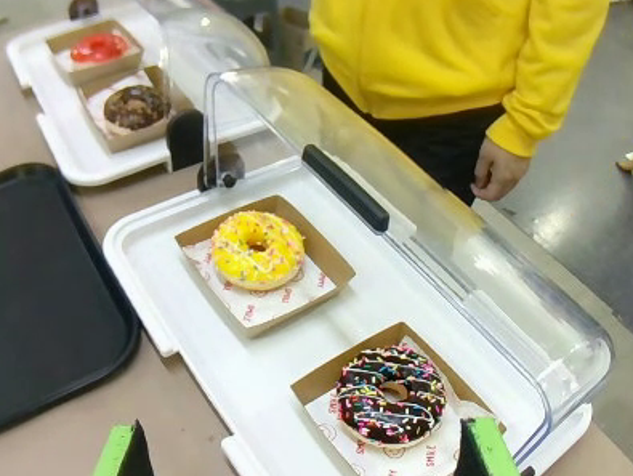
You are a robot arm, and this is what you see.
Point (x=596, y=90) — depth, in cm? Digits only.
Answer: 258
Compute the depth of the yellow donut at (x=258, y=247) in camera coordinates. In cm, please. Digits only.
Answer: 59
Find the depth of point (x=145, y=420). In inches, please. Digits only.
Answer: 19
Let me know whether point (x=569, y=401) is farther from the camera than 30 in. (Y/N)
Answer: N
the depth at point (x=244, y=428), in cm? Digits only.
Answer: 47
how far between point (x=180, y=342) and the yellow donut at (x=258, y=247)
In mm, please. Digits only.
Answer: 133
